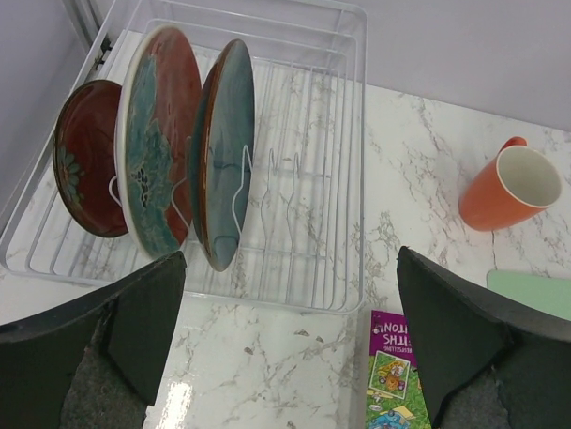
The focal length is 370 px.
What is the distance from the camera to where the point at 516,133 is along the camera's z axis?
572 millimetres

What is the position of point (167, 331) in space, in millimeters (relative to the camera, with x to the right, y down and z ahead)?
(-41, 41, 129)

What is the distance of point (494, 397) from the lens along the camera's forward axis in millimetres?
75

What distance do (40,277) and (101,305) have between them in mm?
384

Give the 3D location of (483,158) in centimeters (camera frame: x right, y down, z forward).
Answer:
(29.9, -8.5, 54.4)

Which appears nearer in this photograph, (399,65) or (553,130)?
(399,65)

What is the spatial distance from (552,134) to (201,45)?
1.902ft

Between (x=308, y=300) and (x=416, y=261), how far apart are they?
0.312 metres

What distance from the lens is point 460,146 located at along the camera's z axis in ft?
1.795

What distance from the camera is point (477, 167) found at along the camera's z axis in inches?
21.03

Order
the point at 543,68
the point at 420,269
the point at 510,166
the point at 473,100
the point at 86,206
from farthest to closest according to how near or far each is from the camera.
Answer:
1. the point at 473,100
2. the point at 543,68
3. the point at 510,166
4. the point at 86,206
5. the point at 420,269

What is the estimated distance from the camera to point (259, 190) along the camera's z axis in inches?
18.78

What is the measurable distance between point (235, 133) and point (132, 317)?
0.929ft

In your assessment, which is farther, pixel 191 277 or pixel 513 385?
pixel 191 277

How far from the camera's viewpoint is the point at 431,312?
0.110 meters

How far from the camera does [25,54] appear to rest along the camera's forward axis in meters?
0.457

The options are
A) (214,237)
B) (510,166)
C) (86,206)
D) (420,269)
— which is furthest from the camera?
(510,166)

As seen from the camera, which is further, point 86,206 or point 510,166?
point 510,166

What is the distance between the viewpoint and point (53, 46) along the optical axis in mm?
502

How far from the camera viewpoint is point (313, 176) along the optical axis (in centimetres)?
49.5

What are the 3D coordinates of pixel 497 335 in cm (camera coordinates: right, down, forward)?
(4.4, 2.5, 7.4)

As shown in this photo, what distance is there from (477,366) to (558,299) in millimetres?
481

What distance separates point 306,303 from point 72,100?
0.307 meters
